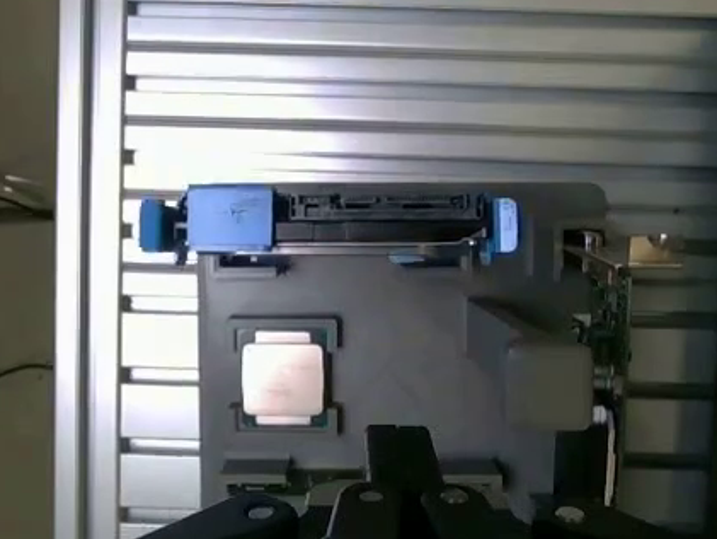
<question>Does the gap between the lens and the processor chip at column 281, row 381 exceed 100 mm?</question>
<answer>yes</answer>
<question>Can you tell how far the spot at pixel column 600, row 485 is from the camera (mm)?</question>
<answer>Maybe 290 mm.</answer>
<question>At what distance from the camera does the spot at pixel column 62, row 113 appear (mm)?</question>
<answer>Roughly 360 mm.</answer>
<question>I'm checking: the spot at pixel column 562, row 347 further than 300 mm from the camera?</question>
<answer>no</answer>
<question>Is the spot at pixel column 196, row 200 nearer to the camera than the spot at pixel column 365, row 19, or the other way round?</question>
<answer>The spot at pixel column 196, row 200.</answer>
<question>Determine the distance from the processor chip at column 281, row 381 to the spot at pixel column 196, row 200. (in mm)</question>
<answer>Around 165 mm.</answer>
